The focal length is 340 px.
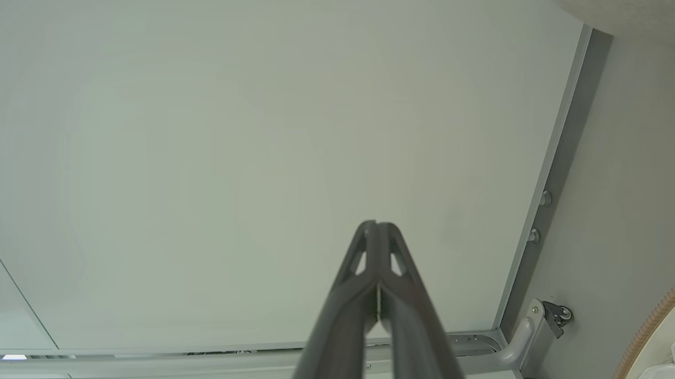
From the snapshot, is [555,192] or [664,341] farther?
[555,192]

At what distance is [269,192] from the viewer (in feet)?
2.296

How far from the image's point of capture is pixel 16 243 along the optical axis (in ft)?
2.388

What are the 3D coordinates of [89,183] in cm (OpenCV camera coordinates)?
(-47.2, -1.1, 67.6)

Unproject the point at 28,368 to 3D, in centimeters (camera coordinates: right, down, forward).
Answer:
(-72.1, 41.7, 79.6)

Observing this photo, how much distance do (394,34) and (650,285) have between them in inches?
23.10

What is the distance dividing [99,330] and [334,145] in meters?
0.758

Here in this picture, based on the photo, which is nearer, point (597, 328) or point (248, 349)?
point (597, 328)

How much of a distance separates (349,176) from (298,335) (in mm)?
472

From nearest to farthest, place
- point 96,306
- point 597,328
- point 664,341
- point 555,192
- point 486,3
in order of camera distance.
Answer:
1. point 664,341
2. point 486,3
3. point 597,328
4. point 555,192
5. point 96,306

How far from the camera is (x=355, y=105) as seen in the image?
2.046ft

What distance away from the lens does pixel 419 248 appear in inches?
30.28

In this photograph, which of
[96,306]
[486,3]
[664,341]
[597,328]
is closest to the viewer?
[664,341]

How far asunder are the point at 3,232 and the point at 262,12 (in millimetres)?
689

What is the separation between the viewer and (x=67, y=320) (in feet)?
2.757

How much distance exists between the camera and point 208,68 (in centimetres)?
59.4

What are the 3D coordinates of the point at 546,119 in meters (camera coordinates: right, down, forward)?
(0.406, -0.136, 0.631)

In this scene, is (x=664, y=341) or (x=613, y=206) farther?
(x=613, y=206)

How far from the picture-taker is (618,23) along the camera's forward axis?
0.239 metres

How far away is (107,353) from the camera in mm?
901

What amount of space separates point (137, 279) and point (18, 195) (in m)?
0.273

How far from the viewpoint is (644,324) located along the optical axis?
34.8 centimetres

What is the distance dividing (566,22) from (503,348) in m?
0.716
